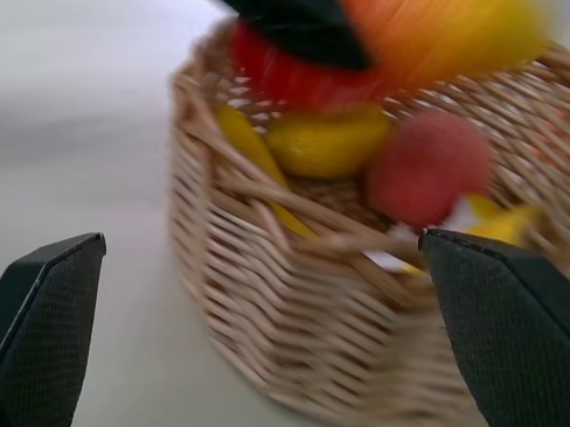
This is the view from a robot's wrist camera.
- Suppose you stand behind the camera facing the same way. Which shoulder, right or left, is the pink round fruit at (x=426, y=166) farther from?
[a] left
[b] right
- a
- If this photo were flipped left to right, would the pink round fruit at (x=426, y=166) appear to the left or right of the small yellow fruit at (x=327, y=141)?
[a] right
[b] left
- b
